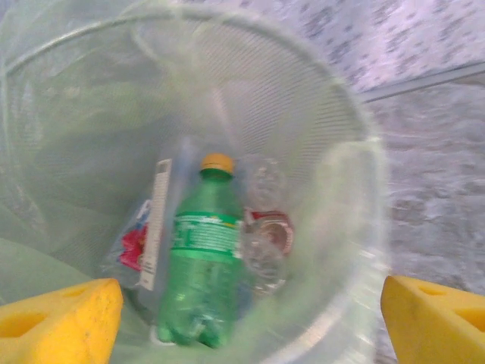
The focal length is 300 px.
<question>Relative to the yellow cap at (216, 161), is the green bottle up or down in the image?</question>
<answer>down</answer>
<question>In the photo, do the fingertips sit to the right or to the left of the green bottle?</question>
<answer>right</answer>
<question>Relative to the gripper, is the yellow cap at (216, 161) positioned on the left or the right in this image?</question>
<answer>left</answer>
